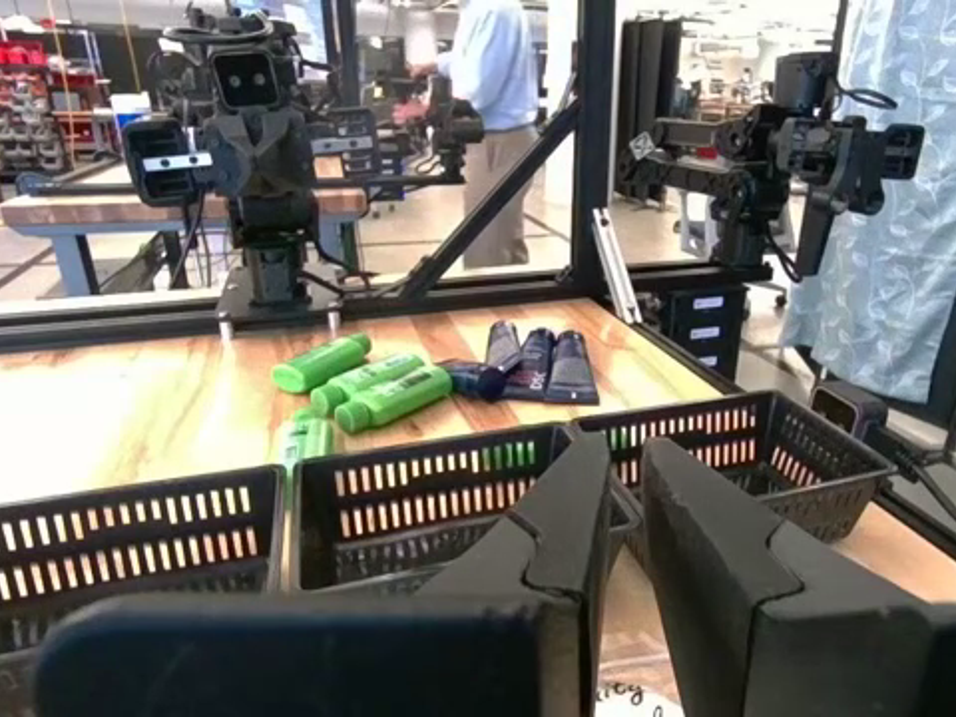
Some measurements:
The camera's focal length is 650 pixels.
Operator: What two moves in the plane at right angles to the fingers would put the TCP in line with the black tray at pixel (28, 558)? In centimetres, please. Return JSON. Use signs: + is left and down.
Robot: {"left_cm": 31.2, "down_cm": 16.8}
Operator: how far till the fingertips are even with the black tray at pixel (28, 558)
In centimetres, please. Return JSON.
Robot: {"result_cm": 19.9}
